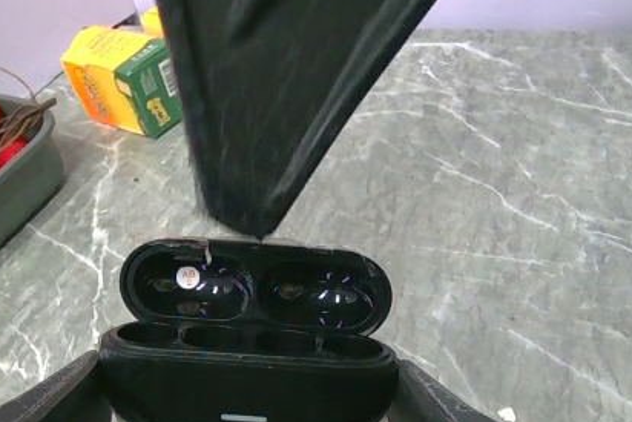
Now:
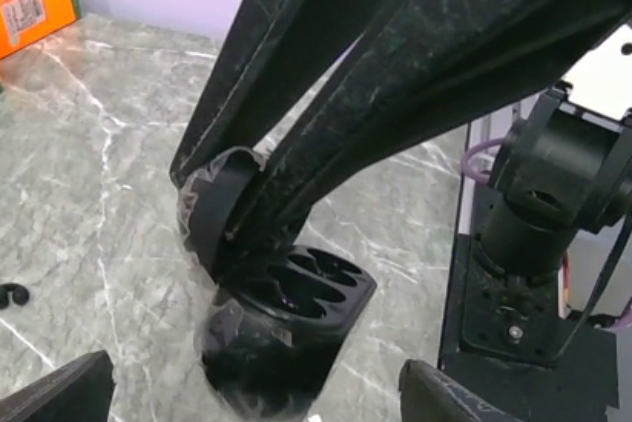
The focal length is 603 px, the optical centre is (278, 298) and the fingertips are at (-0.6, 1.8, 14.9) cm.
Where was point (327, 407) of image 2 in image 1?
[521, 399]
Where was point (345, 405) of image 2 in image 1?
[546, 398]
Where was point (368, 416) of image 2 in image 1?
[577, 412]
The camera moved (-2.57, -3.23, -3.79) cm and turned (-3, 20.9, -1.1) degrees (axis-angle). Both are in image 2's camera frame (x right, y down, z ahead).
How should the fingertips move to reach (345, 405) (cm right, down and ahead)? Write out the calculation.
In image 1: (546, 398)
Lens distortion: small
With the camera's turn undone = (546, 398) rotated by (3, -20.9, 1.1) degrees = (308, 361)
Shift in y = 361 - 405 = -44 px
Pixels from centre = 361 - 298 = 63 px
Depth = (focal length * move down - pixels from centre * move ahead) / shift = (603 * (-3.23) - 63 * (-3.79)) / (-44) = (-1947.69 - (-238.77)) / (-44) = -1708.92 / (-44) = 38.8 cm
Right of the camera = (x - centre x) * depth / focal length = (345 - 278) * 38.8 / 603 = 4.3 cm
Down from the camera = (y - centre y) * depth / focal length = (405 - 298) * 38.8 / 603 = 6.9 cm
From the fingertips = (right, down, depth) - fingertips = (4.3, 6.9, 38.8) - (-0.6, 1.8, 14.9) = (4.9, 5.1, 23.9) cm
Is that point where the fingertips would close? no
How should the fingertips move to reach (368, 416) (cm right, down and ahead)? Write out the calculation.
In image 1: (577, 412)
Lens distortion: small
With the camera's turn undone = (577, 412) rotated by (3, -20.9, 1.1) degrees = (333, 373)
Shift in y = 373 - 416 = -43 px
Pixels from centre = 373 - 298 = 75 px
Depth = (focal length * move down - pixels from centre * move ahead) / shift = (603 * (-3.23) - 75 * (-3.79)) / (-43) = (-1947.69 - (-284.25)) / (-43) = -1663.44 / (-43) = 38.7 cm
Right of the camera = (x - centre x) * depth / focal length = (368 - 278) * 38.7 / 603 = 5.8 cm
Down from the camera = (y - centre y) * depth / focal length = (416 - 298) * 38.7 / 603 = 7.6 cm
From the fingertips = (right, down, depth) - fingertips = (5.8, 7.6, 38.7) - (-0.6, 1.8, 14.9) = (6.4, 5.8, 23.8) cm
Is that point where the fingertips would close? no
